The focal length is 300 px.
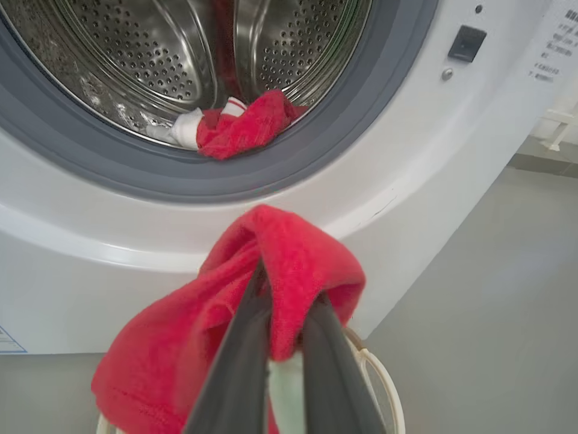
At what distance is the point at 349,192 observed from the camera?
29.8 centimetres

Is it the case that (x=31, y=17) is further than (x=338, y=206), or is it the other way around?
(x=31, y=17)

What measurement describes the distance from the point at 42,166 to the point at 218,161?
144mm

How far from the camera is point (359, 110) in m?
0.24

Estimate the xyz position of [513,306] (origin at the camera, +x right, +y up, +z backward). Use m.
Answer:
(0.542, -0.216, -0.689)

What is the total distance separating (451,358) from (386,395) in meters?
0.30

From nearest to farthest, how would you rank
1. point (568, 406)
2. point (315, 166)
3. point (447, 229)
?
point (315, 166) → point (447, 229) → point (568, 406)

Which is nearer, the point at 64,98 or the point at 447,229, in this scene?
the point at 64,98

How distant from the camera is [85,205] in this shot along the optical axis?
0.26m

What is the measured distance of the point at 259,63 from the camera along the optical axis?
52.5 centimetres

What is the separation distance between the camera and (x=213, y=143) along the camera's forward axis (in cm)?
29.2

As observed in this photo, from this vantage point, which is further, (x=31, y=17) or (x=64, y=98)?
(x=31, y=17)

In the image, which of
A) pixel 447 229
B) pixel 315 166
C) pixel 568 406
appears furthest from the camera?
pixel 568 406

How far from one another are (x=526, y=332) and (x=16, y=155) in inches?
35.83

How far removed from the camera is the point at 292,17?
49.3 centimetres

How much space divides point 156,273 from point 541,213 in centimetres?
132.8

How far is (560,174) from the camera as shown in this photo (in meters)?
1.36

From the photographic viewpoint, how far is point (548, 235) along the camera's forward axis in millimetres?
967

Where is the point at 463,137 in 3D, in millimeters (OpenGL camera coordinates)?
(152, 69, -259)

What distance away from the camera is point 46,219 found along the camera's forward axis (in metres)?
0.26

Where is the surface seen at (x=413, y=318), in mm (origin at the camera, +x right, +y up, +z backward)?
(261, -214, -605)

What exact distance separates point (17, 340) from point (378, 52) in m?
0.53

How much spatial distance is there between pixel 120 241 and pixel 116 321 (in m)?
0.14
